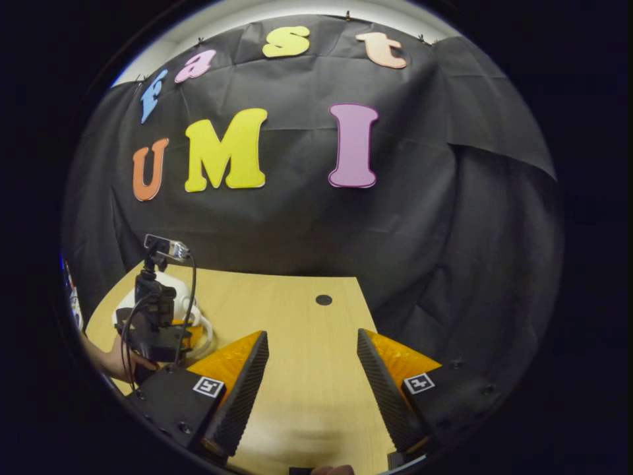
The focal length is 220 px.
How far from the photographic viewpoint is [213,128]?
63.0cm

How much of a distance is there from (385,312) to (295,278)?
47.3 cm

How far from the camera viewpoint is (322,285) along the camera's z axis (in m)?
0.793

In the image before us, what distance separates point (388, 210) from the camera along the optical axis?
74.7 centimetres

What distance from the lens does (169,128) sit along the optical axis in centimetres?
61.9

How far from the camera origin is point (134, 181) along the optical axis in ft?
2.280

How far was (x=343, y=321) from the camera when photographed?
0.614m

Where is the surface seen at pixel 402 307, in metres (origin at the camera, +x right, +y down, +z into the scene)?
(0.412, 0.362, 0.919)

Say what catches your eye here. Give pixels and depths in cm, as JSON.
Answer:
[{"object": "counter", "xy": [298, 369], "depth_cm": 43.0}]

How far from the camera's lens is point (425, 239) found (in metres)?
0.788

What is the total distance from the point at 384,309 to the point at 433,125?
91.3 centimetres

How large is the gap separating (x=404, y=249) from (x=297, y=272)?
43.5 centimetres

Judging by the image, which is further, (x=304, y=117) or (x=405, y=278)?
(x=405, y=278)

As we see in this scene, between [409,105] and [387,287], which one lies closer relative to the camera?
[409,105]

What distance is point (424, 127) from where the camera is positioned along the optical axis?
629mm

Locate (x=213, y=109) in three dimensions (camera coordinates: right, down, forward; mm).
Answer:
(-368, -551, 603)

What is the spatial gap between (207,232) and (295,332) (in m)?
0.542
